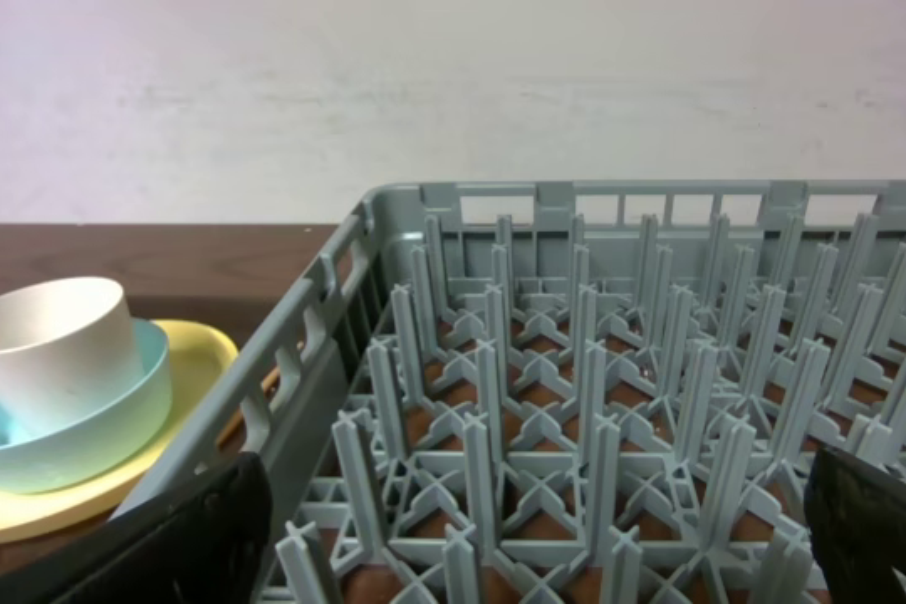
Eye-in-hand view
Operator: Find: distance between gripper tips and the bowl at (46,462). Round it.
Robot: 31 cm
